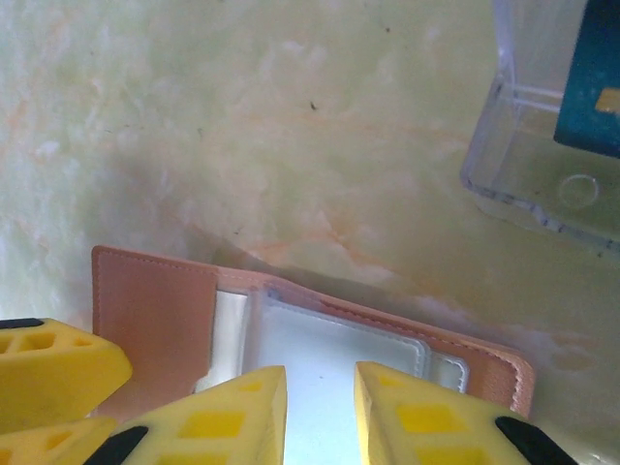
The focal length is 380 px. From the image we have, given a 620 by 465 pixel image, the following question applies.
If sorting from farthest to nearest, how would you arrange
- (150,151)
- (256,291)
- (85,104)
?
(85,104) > (150,151) > (256,291)

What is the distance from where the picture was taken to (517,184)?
0.295ft

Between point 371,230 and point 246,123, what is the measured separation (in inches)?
2.38

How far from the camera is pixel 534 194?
0.088 metres

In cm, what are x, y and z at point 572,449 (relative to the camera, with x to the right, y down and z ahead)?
(6.1, 5.1, 8.8)

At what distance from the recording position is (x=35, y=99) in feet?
0.731

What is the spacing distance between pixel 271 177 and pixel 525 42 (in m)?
0.081

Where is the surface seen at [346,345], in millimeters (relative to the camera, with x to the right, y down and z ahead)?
(10, 33, 110)

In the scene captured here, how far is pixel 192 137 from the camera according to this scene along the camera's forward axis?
0.495ft

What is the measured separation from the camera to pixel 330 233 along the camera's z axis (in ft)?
0.393

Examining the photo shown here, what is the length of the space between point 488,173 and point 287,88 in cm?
6.9

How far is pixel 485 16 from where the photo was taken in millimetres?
91

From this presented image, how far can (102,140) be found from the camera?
187 millimetres

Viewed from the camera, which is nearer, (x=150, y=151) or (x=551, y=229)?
(x=551, y=229)

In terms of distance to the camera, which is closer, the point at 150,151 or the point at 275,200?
the point at 275,200

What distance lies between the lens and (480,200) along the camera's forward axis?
0.312ft

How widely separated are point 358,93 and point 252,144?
43mm
